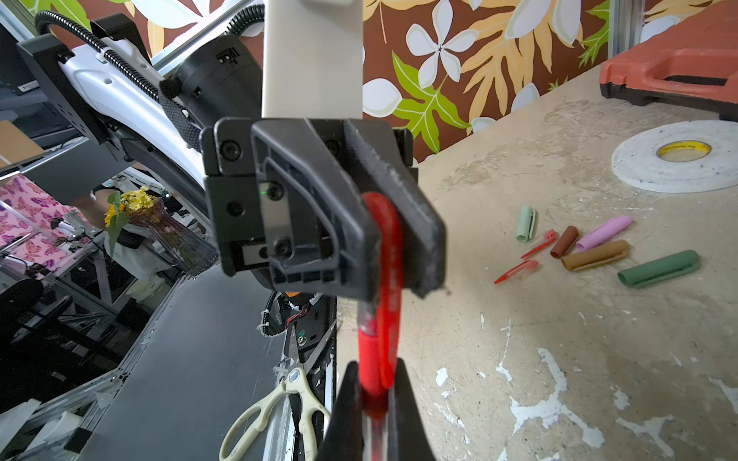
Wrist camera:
> Work out how far the thin red pen at pixel (x=371, y=371) is from the camera's viewpoint. Measure in cm. Just the number.
7.1
> How distant is the thin red pen at pixel (x=371, y=371) from the spot at (x=139, y=69)? Measure in cm. Just the number.
33.1
> When you look at this picture and think about how far things are from the camera, which would you say is nearer, the tape roll at pixel (x=675, y=158) or the spot at (x=523, y=365)?
spot at (x=523, y=365)
> Out of the spot at (x=90, y=393) and the spot at (x=281, y=351), which is closer in?
spot at (x=281, y=351)
> I'd like the distance from the camera to the spot at (x=241, y=191). Measure in cm. Just the number.
11.8
> the camera and the spot at (x=570, y=236) less than 14 cm apart? Return a boolean.
False
> So how far away from us is the spot at (x=278, y=258) in this picture? Measure in cm. Just the number.
10.5
